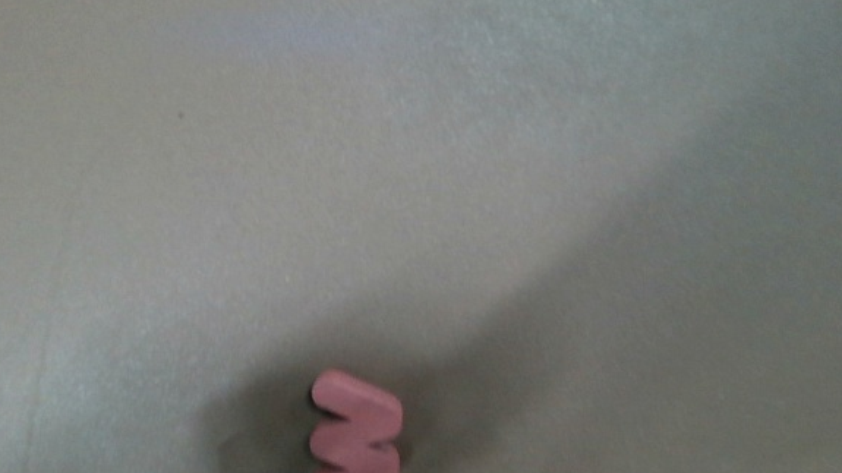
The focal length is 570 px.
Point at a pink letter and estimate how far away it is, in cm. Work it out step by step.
Position in the image: (356, 438)
Edge pixels: (309, 438), (396, 441)
Size in pixels = sqrt((396 - 309)^2 + (441 - 438)^2) = 87 px
Actual size: about 2.4 cm
Distance from the camera = focal length * actual size / size in pixels = 570 * 2.4 / 87 = 15.7 cm
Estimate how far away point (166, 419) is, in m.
0.159
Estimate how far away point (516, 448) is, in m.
0.156
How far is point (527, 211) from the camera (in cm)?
14.8
